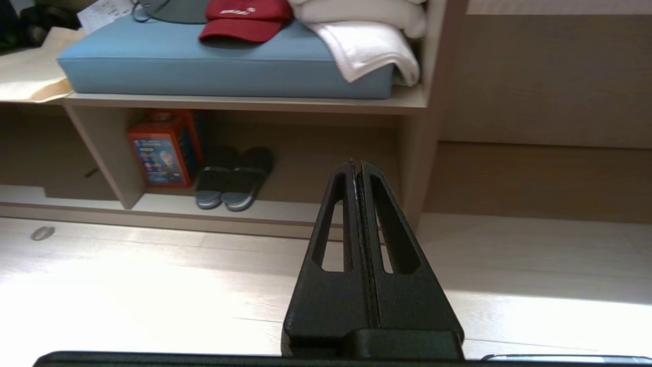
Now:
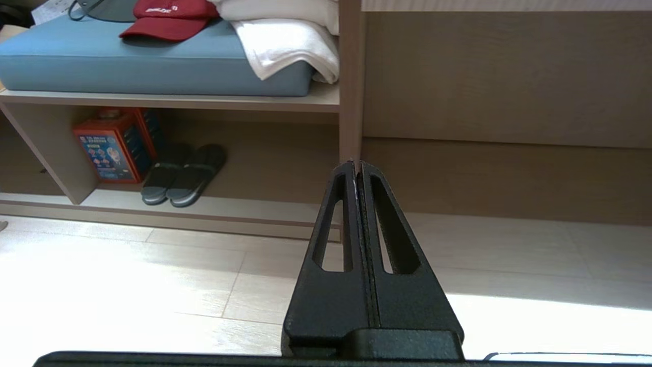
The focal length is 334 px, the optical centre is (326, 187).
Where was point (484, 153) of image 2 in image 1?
[527, 156]
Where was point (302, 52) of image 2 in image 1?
[393, 54]
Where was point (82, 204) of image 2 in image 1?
[134, 208]
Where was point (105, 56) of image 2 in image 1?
[185, 58]
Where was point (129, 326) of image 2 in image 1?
[199, 333]
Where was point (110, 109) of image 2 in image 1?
[164, 112]
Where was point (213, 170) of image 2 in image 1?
[264, 173]
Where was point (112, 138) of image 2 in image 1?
[167, 141]
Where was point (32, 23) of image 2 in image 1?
[79, 25]
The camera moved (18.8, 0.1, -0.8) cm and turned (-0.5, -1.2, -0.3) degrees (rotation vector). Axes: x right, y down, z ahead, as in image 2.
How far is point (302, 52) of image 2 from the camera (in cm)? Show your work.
Same point in image 1: (393, 54)
Lens distortion: small
Without the rotation = (393, 54) rotated by (0.5, 1.2, 0.3) degrees = (401, 50)
Shift in x = 401 - 302 = 99 px
Pixels from centre = 401 - 326 = 75 px
Depth = (focal length * move right - pixels from centre * move ahead) / shift = (334 * 18.8 - 75 * (-0.8)) / 99 = (6279.2 - (-60)) / 99 = 6339.2 / 99 = 64.0 cm
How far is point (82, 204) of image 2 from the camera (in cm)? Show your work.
Same point in image 1: (134, 208)
Lens distortion: small
Without the rotation = (134, 208) rotated by (0.5, 1.2, 0.3) degrees = (143, 204)
Shift in x = 143 - 82 = 61 px
Pixels from centre = 143 - 326 = -183 px
Depth = (focal length * move right - pixels from centre * move ahead) / shift = (334 * 18.8 - (-183) * (-0.8)) / 61 = (6279.2 - 146.4) / 61 = 6132.8 / 61 = 100.5 cm
